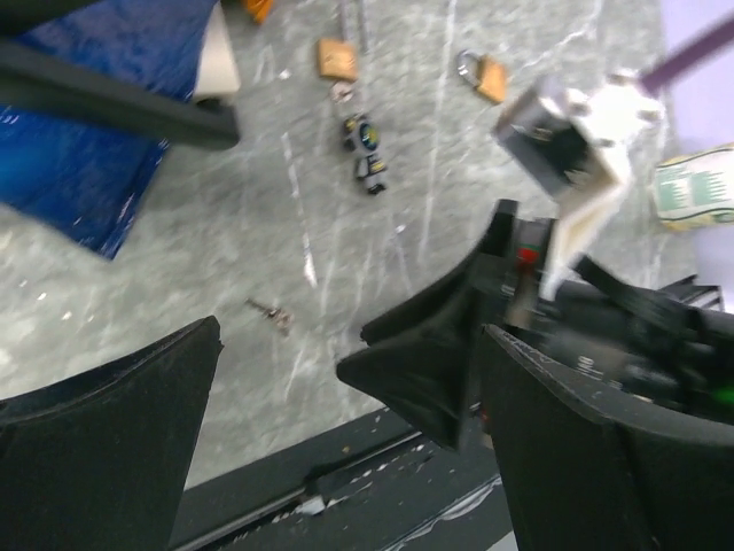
If we only count the gripper's forward direction, how far is the blue bag at pixel (x=90, y=172) from the fingertips, in millimeters? Something like 104 mm.
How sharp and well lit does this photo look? It is lit well enough to make things out, but it looks grainy and a bit soft, with shiny reflections on the surface.
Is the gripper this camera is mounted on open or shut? It is open, with a wide gap between its two dark fingers.
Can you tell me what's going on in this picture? A robot's wrist camera looks down on a scuffed grey surface with brass-coloured padlocks, a small toy figure, a key and a shiny blue bag, while other black robot parts reach in from the sides.
